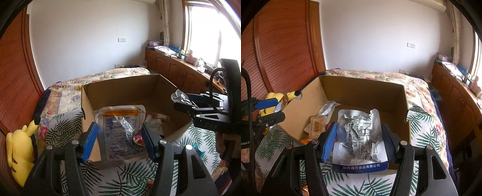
the blue bottom strip at pixel (361, 168) depth value:
8.3 cm.
camera range to the open cardboard box at pixel (361, 87):
30.2 cm.
the surface at (350, 22)/the surface at (291, 122) closer to camera:
The surface at (291, 122).
